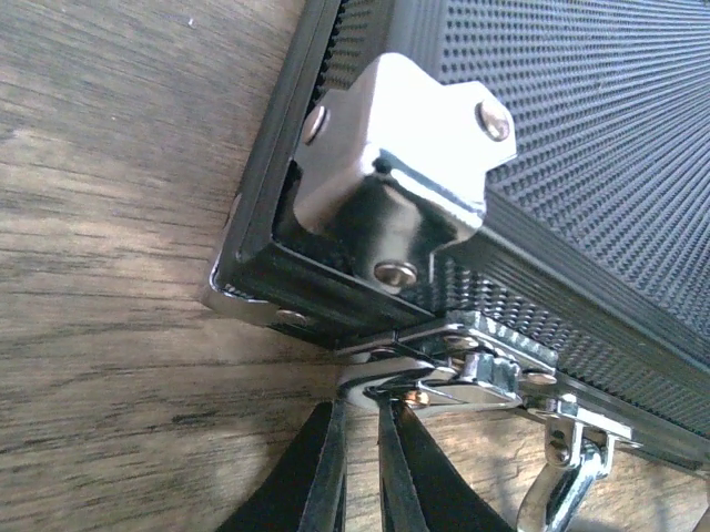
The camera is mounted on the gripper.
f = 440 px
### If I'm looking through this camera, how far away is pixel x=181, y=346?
8.6 cm

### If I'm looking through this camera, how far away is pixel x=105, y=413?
7.6 cm

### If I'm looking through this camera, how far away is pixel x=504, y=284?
6.2 cm

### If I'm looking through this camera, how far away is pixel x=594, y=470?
10.9 cm

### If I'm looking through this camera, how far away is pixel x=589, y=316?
6.7 cm

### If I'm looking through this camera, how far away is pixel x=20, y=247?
7.6 cm

